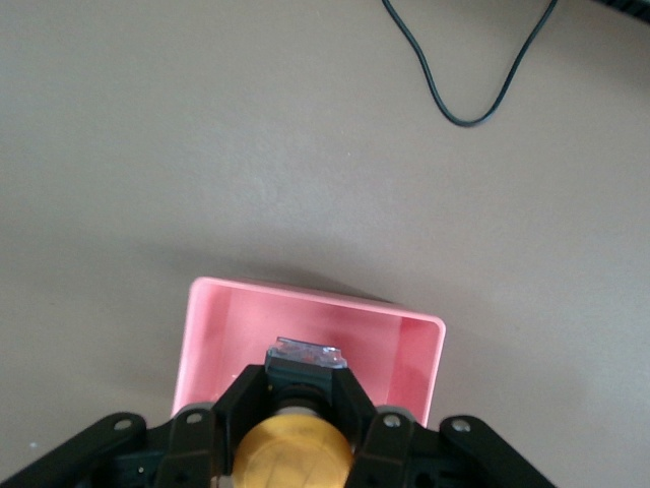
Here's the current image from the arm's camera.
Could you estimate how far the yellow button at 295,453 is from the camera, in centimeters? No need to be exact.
Approx. 11 cm.

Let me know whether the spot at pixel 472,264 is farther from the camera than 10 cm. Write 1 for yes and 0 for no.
1

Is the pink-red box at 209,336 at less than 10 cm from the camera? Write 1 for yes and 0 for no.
0

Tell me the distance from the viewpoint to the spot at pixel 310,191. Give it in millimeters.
Approx. 285 mm.

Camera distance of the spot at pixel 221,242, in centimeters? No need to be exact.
Approx. 29 cm.

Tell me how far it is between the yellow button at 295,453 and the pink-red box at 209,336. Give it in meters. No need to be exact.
Approx. 0.15 m.

